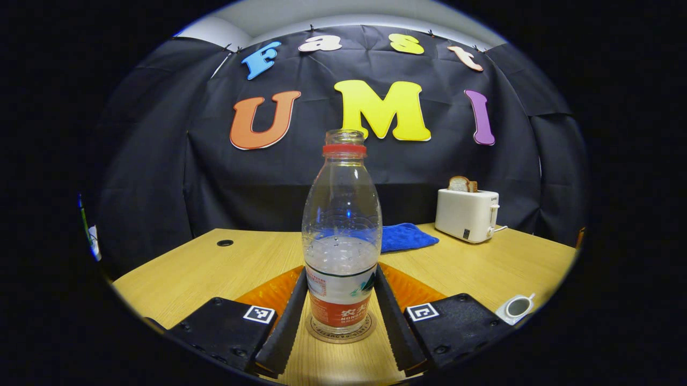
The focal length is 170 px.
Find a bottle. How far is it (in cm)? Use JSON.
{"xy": [342, 236], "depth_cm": 9.9}
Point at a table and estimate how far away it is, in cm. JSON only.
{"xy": [214, 268], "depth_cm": 26.2}
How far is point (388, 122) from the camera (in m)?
0.516
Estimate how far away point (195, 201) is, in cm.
54.0
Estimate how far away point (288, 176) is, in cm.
53.2
